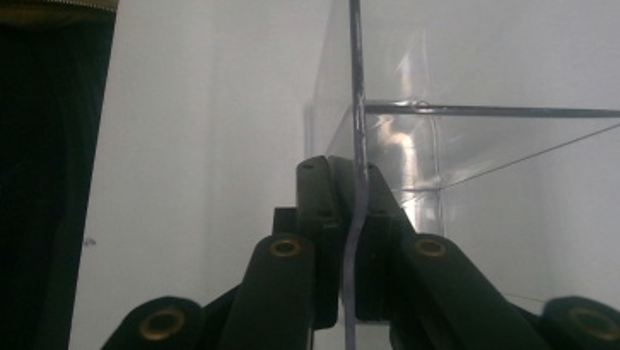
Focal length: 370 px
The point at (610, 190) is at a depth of 0.175 m.
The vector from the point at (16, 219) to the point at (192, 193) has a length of 0.083 m.
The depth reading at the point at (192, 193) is 0.165 m.
